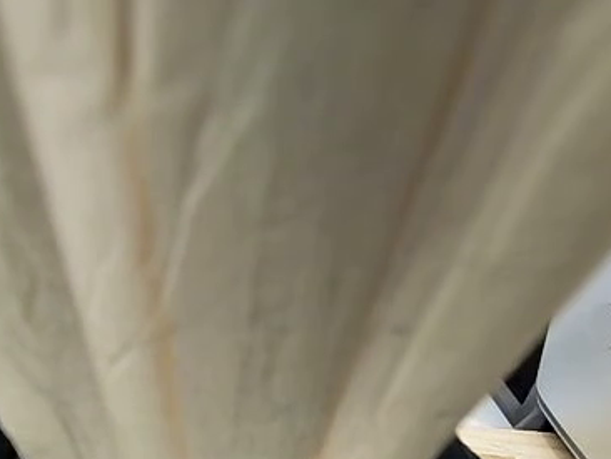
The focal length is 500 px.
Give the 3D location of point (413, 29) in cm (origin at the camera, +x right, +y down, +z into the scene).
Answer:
(0.6, -1.2, 3.6)

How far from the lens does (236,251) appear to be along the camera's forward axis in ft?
0.125

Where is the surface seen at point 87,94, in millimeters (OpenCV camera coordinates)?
(-15, -9, 35)

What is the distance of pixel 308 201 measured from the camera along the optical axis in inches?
1.49

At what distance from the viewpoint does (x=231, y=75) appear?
0.115 feet

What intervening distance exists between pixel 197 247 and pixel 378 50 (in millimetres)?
17

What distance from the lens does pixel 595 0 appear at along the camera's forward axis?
39 millimetres

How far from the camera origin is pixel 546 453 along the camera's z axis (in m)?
0.306

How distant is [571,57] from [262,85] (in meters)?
0.021

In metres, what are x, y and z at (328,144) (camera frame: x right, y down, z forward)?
(0.001, -0.006, 0.037)

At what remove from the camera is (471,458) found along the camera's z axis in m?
0.067

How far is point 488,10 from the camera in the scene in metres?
0.038

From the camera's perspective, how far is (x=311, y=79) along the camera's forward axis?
3.6 cm

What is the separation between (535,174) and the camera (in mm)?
41

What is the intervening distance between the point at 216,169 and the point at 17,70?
0.015 meters

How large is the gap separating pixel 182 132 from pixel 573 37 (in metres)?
0.026
